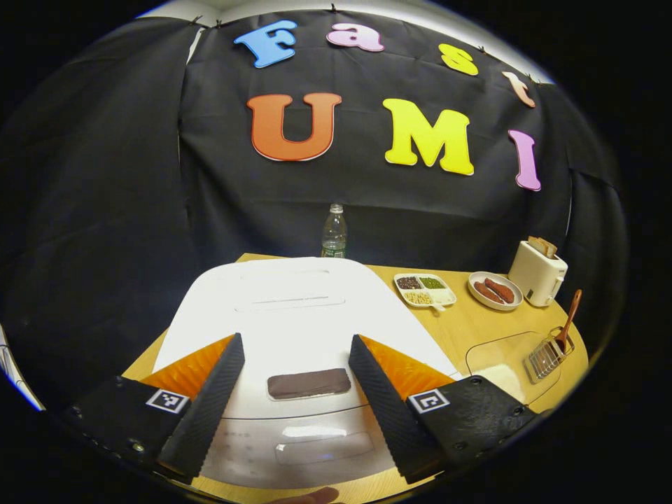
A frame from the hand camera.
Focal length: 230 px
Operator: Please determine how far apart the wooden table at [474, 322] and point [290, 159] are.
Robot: 69.6 centimeters
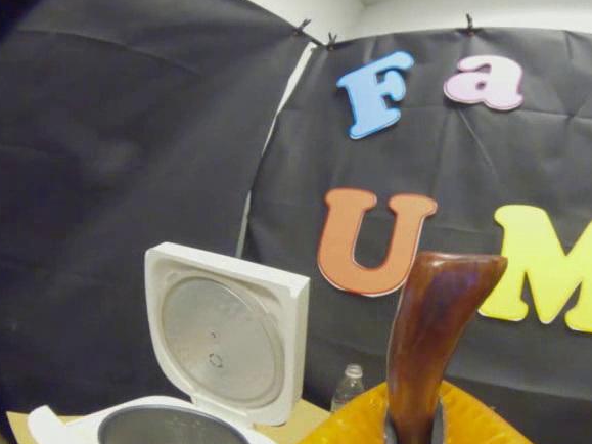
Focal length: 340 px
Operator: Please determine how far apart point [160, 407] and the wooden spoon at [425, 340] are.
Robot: 48.4 centimeters
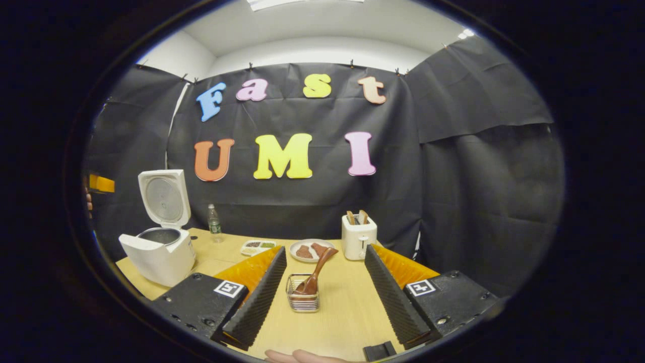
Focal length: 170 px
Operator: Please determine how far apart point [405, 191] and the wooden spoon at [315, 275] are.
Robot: 84.4 centimeters
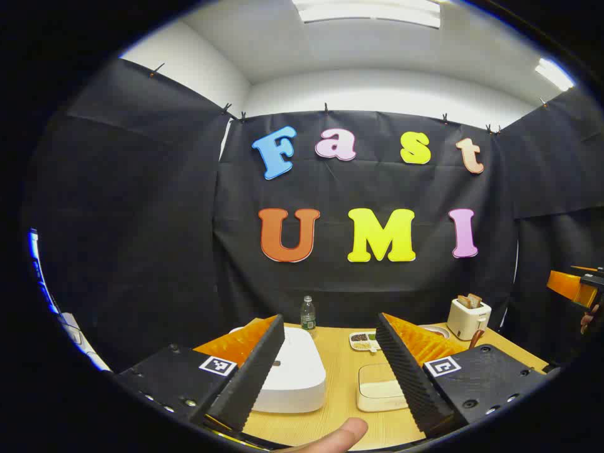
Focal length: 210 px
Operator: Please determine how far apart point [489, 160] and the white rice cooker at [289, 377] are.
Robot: 138.9 centimeters
